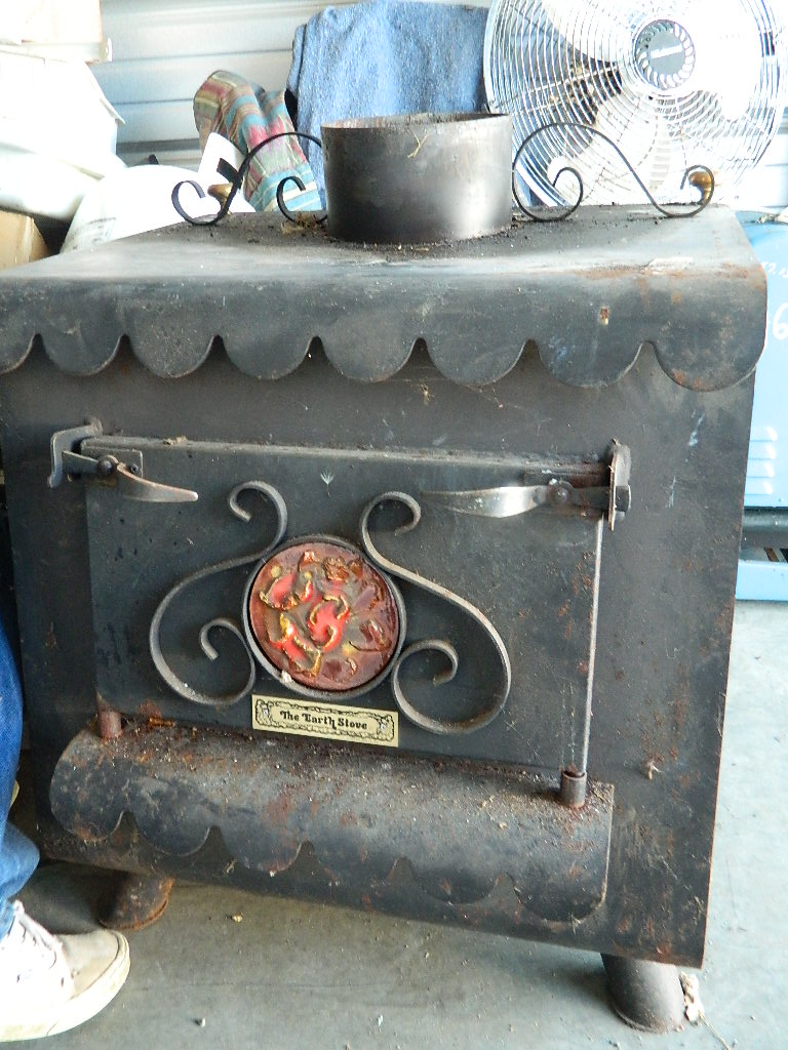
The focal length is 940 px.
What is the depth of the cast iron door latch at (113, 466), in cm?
77.6
